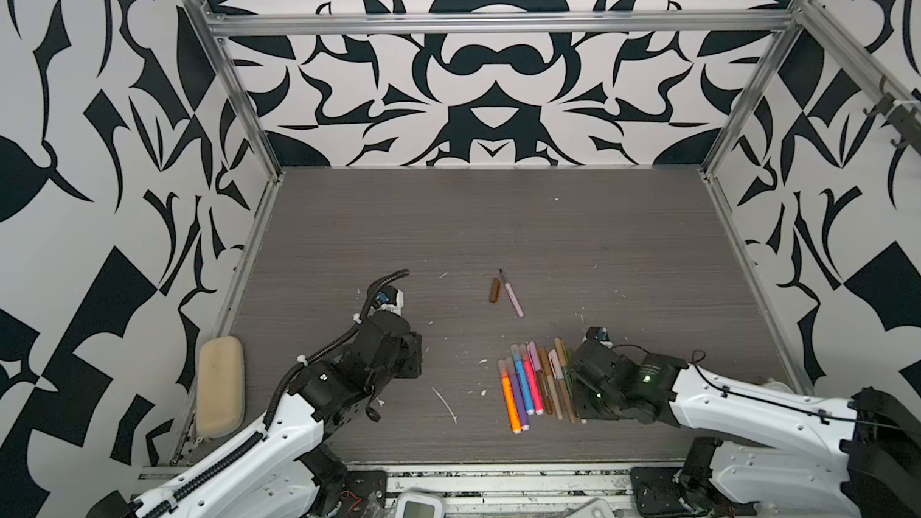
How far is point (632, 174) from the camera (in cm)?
127.2
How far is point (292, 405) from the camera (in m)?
0.547
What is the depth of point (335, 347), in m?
0.628
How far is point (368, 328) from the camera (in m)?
0.612
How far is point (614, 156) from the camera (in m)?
1.258
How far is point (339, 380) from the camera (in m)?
0.589
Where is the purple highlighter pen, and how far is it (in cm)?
(519, 402), 84.0 cm
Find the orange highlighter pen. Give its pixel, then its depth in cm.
(510, 402), 84.1 cm
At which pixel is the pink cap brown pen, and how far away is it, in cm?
(536, 362), 88.9 cm
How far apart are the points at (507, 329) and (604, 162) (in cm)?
57.7
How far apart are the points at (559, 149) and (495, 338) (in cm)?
55.8
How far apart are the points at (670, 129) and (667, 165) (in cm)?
12.4
